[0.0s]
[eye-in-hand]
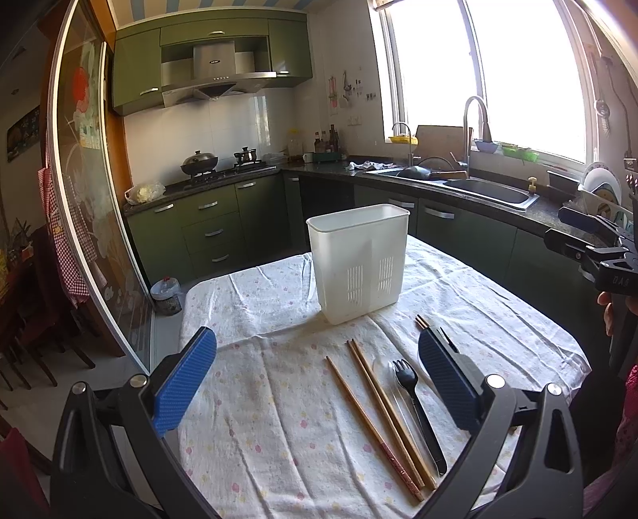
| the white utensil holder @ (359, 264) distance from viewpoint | 333mm |
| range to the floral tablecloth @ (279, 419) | 234mm |
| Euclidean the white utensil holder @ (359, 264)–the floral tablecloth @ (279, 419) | 225mm |
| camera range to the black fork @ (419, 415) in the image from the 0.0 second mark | 216mm |
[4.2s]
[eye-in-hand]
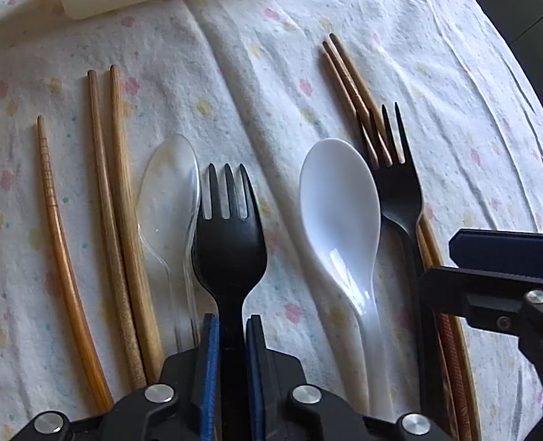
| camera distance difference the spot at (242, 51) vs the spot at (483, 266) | 24mm |
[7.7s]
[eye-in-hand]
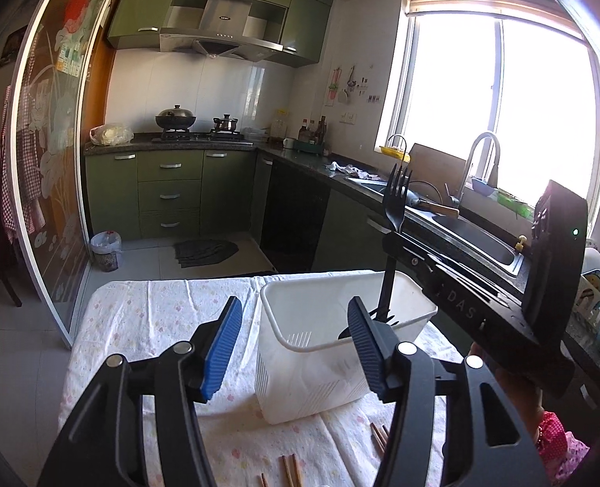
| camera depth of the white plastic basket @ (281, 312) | 179mm |
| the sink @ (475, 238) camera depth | 845mm |
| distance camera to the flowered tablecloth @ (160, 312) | 301mm |
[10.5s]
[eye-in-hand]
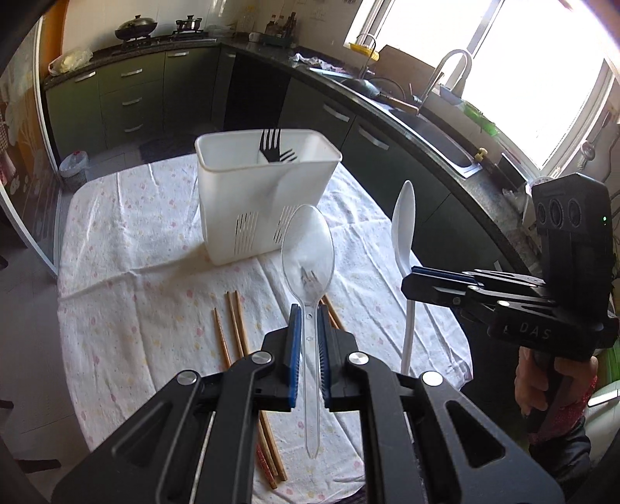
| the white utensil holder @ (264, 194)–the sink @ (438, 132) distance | 1018mm |
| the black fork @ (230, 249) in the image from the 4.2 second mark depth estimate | 123mm |
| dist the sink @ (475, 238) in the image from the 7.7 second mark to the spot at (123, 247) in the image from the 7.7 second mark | 2190mm |
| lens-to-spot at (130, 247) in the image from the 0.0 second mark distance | 1365mm |
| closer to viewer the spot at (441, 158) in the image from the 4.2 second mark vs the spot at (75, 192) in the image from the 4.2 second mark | The spot at (75, 192) in the image from the 4.2 second mark |
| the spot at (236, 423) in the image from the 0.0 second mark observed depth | 228mm |
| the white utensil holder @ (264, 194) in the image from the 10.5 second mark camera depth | 224mm |
